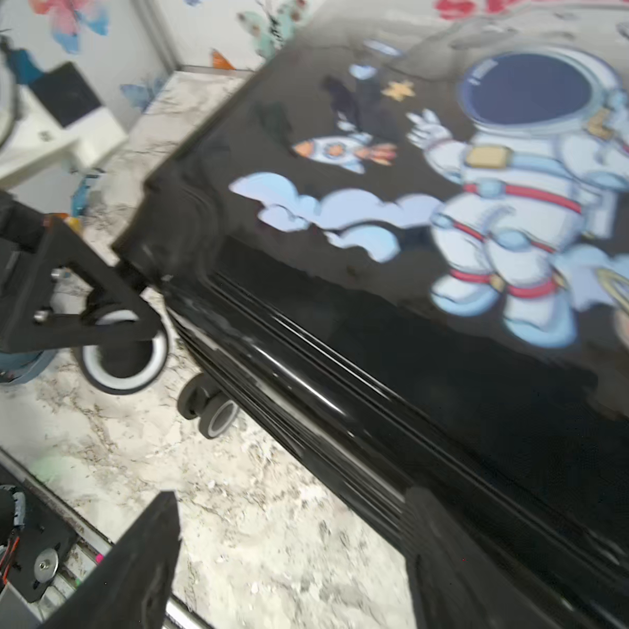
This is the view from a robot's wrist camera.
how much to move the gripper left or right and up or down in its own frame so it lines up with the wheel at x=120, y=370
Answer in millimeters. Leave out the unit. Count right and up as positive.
[-97, -34]
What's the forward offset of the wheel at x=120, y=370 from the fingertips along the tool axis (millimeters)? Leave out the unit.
110
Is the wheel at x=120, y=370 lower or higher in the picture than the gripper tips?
higher
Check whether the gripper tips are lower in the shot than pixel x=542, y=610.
no
